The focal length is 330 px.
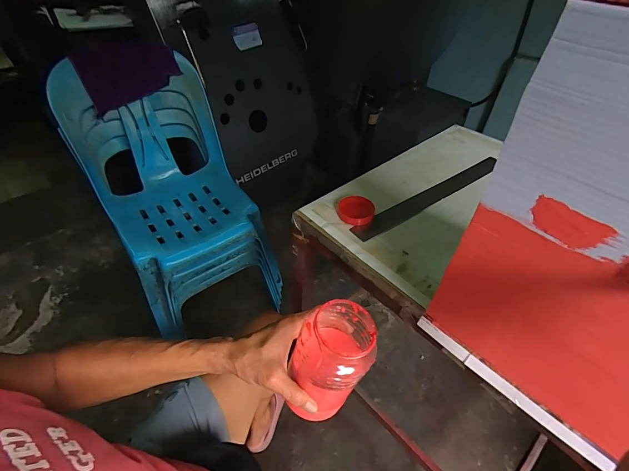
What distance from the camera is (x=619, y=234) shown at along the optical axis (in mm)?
260

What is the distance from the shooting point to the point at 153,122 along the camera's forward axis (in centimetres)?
102.9

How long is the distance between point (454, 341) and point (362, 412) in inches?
31.98

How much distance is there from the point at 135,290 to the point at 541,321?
62.64 inches

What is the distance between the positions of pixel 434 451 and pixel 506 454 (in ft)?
0.735

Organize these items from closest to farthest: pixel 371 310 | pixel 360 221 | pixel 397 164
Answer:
pixel 360 221, pixel 397 164, pixel 371 310

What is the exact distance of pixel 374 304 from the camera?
4.712ft

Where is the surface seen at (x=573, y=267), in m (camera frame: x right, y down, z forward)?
(0.231, 0.029, 0.296)

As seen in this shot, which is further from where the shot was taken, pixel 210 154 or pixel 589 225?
pixel 210 154

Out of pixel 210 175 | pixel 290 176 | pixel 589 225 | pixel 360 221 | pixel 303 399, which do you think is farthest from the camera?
pixel 290 176

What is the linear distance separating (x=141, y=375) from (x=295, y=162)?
63.68 inches

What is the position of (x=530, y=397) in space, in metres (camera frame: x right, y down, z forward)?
(0.273, 0.205, 0.419)

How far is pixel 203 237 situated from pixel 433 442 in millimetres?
964

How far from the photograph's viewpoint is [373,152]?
1946 millimetres

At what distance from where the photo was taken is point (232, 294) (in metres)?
1.569

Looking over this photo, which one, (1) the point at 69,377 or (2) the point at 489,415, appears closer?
(1) the point at 69,377

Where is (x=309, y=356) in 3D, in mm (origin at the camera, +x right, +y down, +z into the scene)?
(-5, 124, 337)

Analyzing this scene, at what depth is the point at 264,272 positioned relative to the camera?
3.740ft

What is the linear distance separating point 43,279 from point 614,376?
1.949m

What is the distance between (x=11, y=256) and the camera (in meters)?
1.610

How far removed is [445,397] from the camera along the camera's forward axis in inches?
45.76

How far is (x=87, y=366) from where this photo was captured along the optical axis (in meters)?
0.386

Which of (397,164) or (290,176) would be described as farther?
(290,176)
